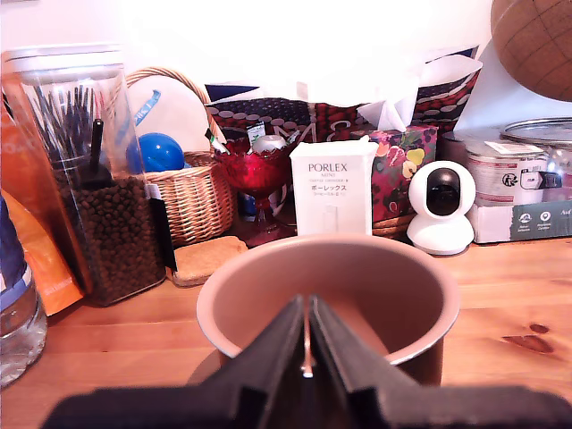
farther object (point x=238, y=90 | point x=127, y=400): point x=238, y=90
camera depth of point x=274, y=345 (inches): 3.8
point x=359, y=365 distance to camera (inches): 3.4
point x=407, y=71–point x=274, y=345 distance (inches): 19.7
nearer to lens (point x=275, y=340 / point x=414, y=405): point x=414, y=405
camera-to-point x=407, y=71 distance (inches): 20.5
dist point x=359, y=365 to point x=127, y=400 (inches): 1.9
